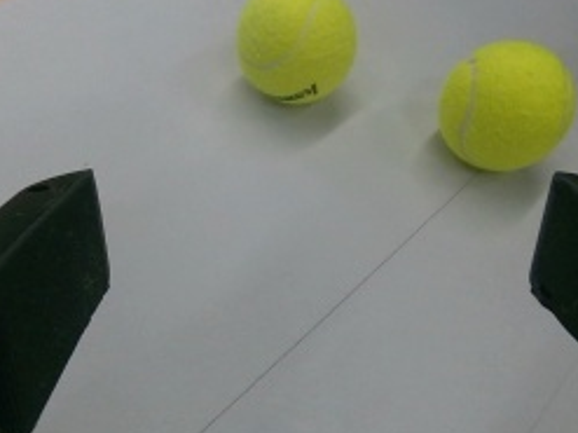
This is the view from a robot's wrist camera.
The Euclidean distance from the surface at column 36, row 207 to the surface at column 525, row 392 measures 20.6cm.
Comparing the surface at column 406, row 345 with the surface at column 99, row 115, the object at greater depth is the surface at column 99, row 115.
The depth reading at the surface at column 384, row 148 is 29.1cm.
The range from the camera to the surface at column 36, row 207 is 8.1cm.
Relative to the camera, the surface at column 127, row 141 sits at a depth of 27.3cm.
